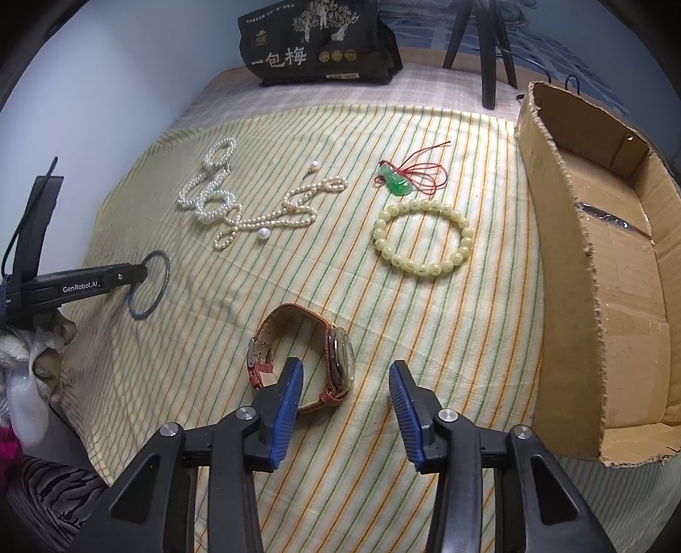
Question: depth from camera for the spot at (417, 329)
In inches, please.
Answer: 5.5 in

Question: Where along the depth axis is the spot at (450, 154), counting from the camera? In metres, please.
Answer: 0.178 m

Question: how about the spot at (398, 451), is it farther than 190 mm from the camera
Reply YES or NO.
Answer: NO

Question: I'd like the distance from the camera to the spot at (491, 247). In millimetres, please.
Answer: 145 mm

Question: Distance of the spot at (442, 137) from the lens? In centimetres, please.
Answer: 18.6 cm

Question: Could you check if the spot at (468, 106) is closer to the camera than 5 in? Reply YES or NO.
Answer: NO

